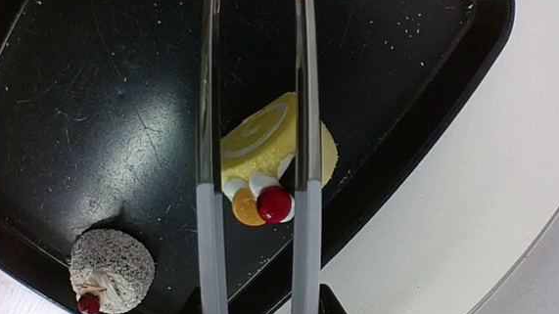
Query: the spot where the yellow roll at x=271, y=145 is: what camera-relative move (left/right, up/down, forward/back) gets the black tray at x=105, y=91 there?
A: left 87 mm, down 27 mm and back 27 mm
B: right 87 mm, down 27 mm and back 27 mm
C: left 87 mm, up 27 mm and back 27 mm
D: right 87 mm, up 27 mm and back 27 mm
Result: B
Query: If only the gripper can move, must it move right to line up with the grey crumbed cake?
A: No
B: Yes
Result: A
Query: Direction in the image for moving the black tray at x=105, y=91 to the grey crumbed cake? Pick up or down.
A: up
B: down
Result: B
